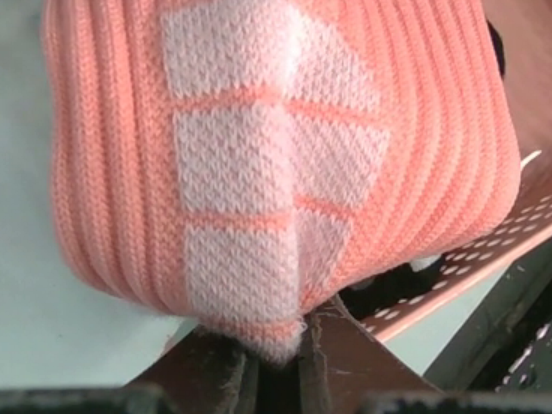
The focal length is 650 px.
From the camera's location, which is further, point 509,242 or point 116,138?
point 509,242

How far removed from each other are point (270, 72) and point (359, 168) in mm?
20

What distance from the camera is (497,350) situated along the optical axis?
40.4cm

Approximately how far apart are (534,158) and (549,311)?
0.324 ft

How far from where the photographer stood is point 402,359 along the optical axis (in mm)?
391

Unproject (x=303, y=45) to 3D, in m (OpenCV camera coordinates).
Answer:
(0.004, -0.023, 0.091)

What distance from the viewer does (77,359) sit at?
0.366 metres

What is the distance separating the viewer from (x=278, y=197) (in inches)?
3.47

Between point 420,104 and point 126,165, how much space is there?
4.7 centimetres

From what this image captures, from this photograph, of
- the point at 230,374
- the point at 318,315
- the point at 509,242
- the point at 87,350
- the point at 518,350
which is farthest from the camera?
the point at 518,350

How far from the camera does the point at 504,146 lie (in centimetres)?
10.8

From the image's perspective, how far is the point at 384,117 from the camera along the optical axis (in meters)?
0.096

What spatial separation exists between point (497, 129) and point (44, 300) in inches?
12.48

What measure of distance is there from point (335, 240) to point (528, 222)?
28.3 centimetres

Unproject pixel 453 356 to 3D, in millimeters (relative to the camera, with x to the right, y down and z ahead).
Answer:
(111, 92, 398)

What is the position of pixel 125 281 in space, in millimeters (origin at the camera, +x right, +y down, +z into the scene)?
(-21, 11, 93)

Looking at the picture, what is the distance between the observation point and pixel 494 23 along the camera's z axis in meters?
0.426

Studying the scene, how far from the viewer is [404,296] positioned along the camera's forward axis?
33.0 cm

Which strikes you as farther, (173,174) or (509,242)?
(509,242)

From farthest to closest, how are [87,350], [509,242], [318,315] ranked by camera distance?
[87,350]
[509,242]
[318,315]

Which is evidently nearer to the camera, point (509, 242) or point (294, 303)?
point (294, 303)

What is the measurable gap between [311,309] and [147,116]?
0.138 ft

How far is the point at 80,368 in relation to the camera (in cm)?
36.6
